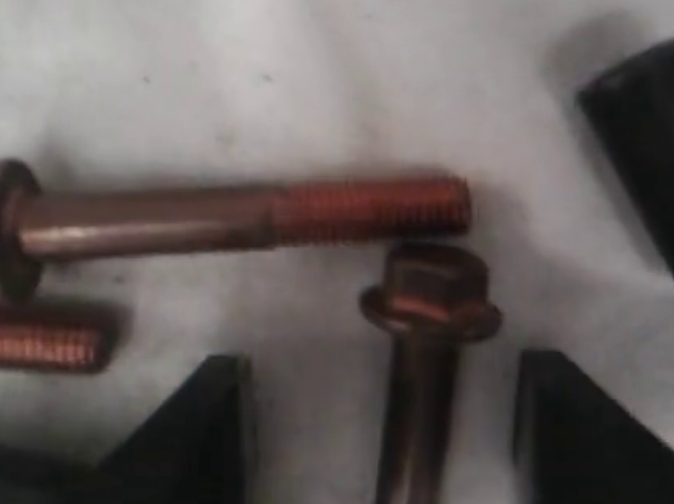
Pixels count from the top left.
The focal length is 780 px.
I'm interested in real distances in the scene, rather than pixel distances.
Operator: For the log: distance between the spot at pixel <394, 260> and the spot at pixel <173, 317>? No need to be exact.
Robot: 38 millimetres
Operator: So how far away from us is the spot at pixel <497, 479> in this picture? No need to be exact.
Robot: 129 millimetres
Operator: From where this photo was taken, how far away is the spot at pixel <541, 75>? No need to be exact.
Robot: 118 millimetres
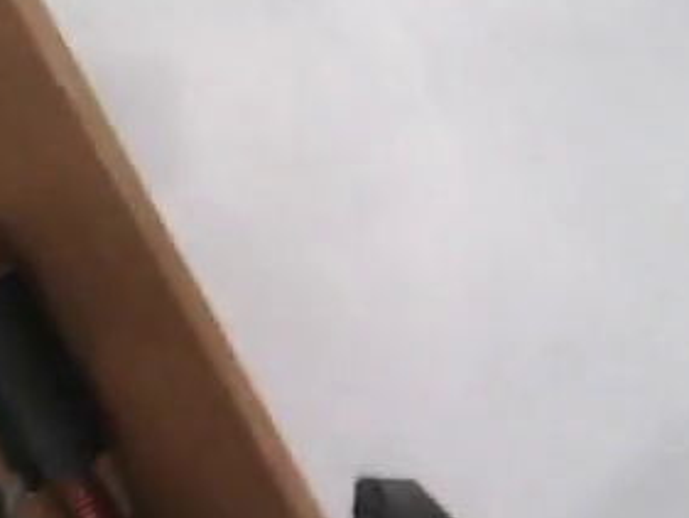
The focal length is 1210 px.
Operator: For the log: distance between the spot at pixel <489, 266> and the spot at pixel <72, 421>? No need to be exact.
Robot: 131 millimetres
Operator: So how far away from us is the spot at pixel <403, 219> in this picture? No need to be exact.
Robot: 301 millimetres
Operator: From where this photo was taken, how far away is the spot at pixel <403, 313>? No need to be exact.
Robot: 297 millimetres
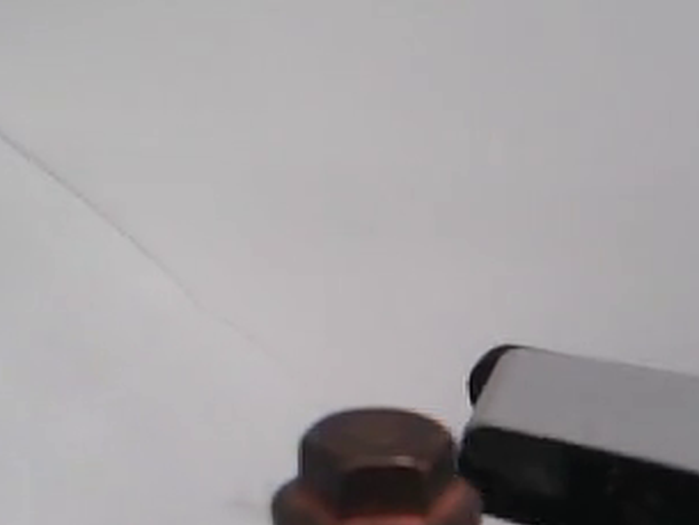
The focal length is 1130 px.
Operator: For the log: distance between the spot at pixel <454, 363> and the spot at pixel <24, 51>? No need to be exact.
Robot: 305 millimetres
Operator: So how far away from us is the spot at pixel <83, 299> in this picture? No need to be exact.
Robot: 609 millimetres
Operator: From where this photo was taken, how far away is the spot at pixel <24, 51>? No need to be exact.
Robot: 659 millimetres
